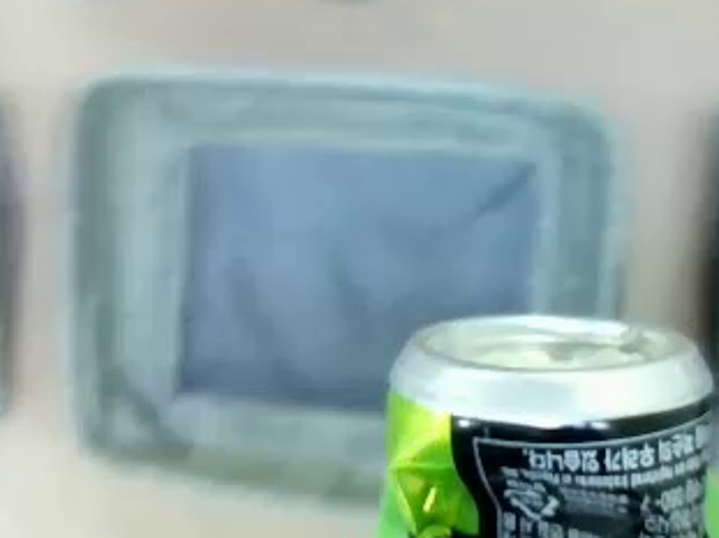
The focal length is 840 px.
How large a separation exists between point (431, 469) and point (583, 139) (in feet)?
1.141

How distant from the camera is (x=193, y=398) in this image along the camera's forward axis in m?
0.513

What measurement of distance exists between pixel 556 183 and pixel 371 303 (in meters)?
0.125

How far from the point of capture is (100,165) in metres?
0.468

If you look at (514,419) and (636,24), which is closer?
(514,419)

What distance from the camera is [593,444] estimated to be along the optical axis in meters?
0.113

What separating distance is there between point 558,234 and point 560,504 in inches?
13.99

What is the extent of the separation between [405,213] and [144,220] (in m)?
0.157

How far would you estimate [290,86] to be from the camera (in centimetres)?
41.1

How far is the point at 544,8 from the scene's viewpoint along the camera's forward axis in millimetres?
452

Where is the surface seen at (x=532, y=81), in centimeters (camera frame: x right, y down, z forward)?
(9.4, -10.5, 45.7)

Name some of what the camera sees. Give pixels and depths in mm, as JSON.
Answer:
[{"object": "crushed dark blue-black metal can", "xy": [553, 458], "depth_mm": 114}]

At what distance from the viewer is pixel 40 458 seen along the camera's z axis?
550 millimetres

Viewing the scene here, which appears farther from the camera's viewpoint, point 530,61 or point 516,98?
point 530,61

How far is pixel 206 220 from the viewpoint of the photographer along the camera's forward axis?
1.640 ft

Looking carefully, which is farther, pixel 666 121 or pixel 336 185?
pixel 336 185

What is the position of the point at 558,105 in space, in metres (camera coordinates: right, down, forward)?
(0.091, -0.077, 0.382)

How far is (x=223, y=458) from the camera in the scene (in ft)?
1.643
